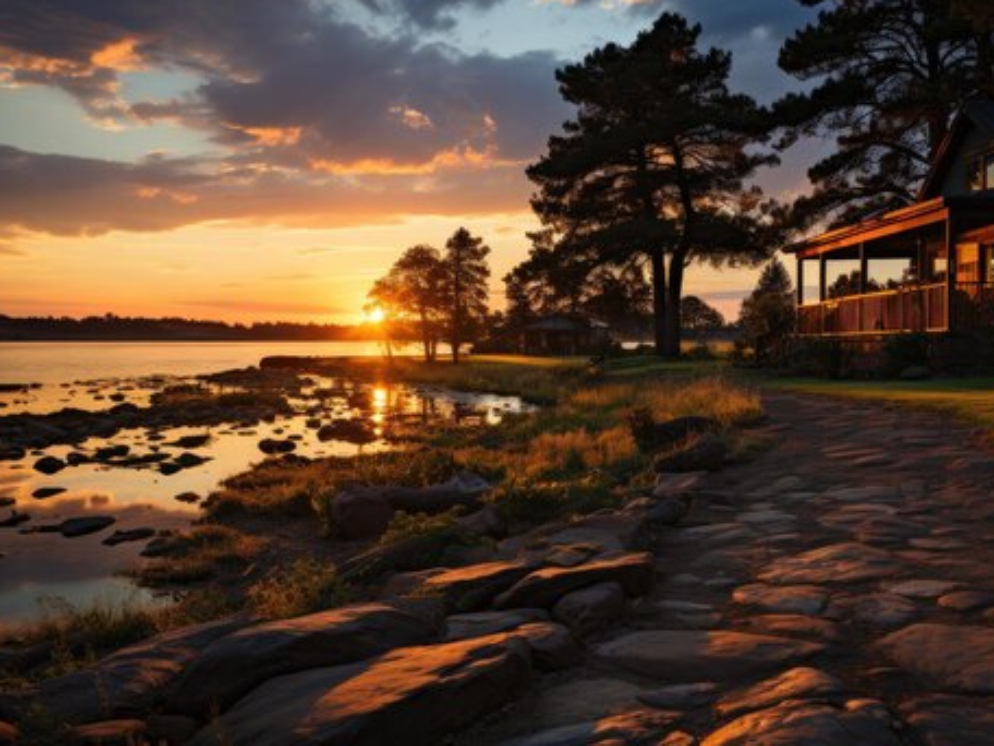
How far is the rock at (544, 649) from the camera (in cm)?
399.4
